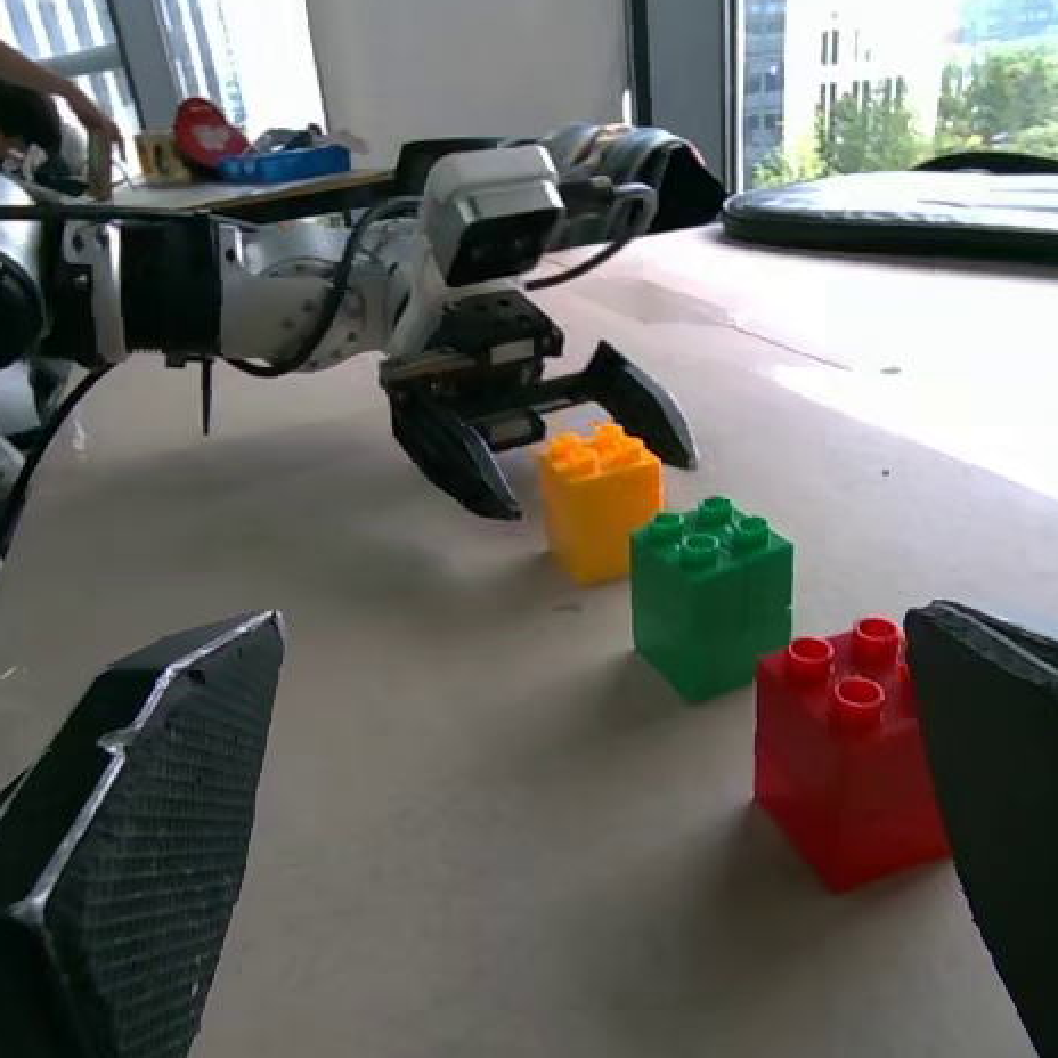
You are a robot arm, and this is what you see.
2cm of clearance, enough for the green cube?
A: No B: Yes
A: No
